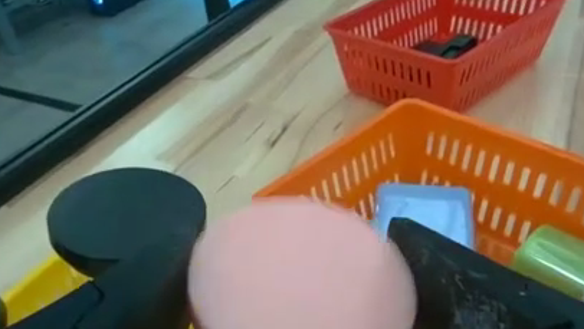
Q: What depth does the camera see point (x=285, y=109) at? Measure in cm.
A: That's 37.3 cm.
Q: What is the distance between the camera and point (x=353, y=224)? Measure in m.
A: About 0.100 m from the camera.
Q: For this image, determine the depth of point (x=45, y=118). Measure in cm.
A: I'd estimate 231.4 cm.
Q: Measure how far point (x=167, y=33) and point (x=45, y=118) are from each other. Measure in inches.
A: Approximately 41.9 in.
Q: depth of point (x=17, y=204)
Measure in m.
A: Roughly 0.311 m from the viewpoint.
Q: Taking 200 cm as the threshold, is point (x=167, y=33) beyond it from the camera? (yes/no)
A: Yes.
